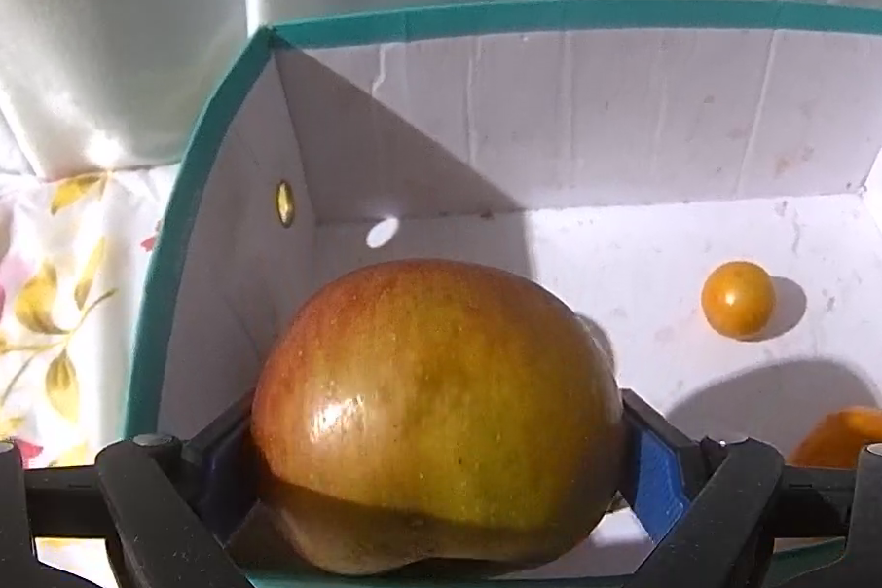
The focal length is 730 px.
Which should a helper touch first if told to work through the objects from right to left in this photo, the red-yellow apple or the small orange fruit at [737, 298]?

the small orange fruit

Using column numbers that increase to the right, is the column of the red-yellow apple the smaller number compared with the small orange fruit at [737, 298]?

yes

Would the small orange fruit at [737, 298] need a longer hook than the red-yellow apple to pull it in to the camera?

yes

